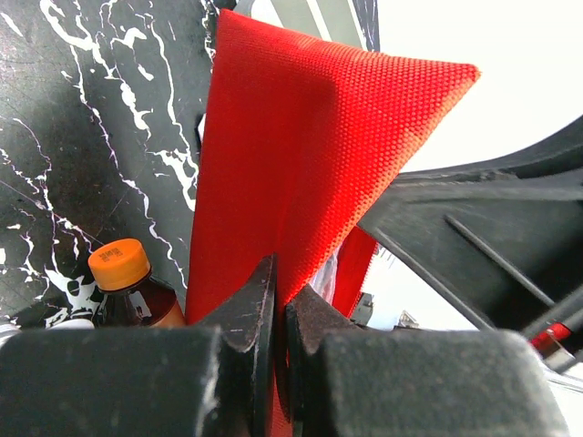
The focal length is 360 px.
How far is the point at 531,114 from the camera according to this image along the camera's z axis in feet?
1.618

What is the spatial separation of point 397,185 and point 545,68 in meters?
0.479

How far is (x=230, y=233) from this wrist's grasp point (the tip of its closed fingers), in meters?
0.027

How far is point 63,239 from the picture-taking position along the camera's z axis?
7.54 inches

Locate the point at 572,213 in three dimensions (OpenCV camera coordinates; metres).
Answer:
(0.102, -0.003, 0.125)

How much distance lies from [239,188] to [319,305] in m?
0.072

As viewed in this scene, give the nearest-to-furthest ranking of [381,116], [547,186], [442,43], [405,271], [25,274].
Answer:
1. [381,116]
2. [547,186]
3. [25,274]
4. [442,43]
5. [405,271]

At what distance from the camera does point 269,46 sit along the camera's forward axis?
13.2 centimetres

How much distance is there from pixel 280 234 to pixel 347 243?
2.12 inches

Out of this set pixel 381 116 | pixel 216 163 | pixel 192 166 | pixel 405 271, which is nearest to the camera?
pixel 381 116

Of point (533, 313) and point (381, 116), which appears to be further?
point (533, 313)

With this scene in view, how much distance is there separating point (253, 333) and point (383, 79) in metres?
0.068

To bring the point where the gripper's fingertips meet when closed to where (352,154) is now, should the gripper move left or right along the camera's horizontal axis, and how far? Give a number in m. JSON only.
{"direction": "right", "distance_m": 0.019}

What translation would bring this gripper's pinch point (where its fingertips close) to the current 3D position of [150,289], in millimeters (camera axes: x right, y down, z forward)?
(-73, 20, 50)

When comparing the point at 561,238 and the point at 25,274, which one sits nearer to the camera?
the point at 561,238

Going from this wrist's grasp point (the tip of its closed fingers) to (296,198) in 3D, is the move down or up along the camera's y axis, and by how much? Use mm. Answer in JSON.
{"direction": "up", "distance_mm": 26}

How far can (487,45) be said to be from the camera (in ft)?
1.576

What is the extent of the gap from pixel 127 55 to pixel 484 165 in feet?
0.653

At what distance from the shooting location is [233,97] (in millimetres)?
146

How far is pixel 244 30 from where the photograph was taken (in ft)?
0.481

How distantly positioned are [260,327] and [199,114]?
8.37 inches

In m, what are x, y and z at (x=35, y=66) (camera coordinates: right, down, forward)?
(-0.121, -0.074, 0.170)

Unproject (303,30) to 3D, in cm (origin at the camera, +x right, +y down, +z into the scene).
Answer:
(1.7, -16.9, 31.5)

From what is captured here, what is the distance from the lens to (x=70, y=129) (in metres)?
0.187

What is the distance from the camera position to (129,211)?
22.2 centimetres

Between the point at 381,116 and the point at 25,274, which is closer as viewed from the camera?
the point at 381,116

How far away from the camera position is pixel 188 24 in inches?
9.39
